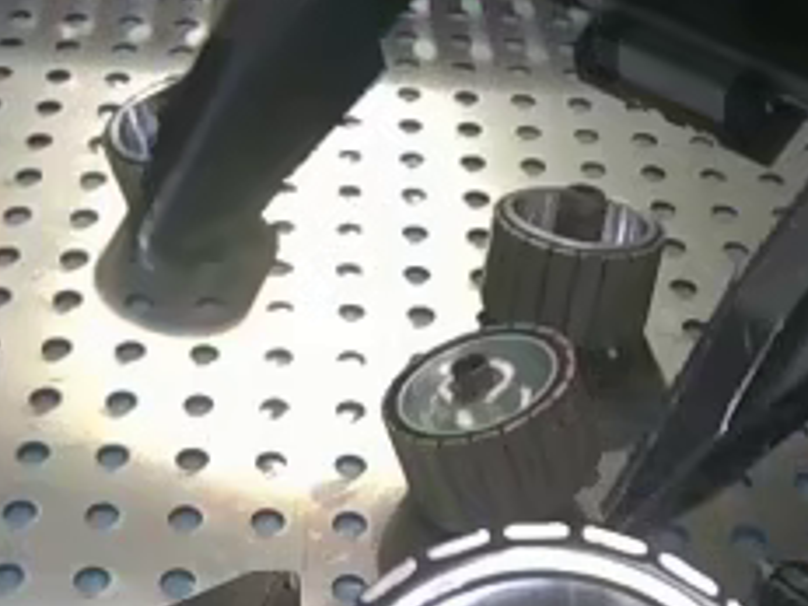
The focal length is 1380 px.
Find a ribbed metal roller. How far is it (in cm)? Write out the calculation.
Pixel: (491, 418)
Opposite edges: (400, 461), (585, 405)
Span in pixels = √((585 - 400)² + (461 - 405)²) = 193 px
True span ≈ 3.4 cm
Depth = focal length · true span / span in pixels = 1380 · 3.4 / 193 = 24.3 cm
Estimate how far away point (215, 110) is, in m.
0.218
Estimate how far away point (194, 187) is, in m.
0.224
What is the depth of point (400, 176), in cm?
32.5
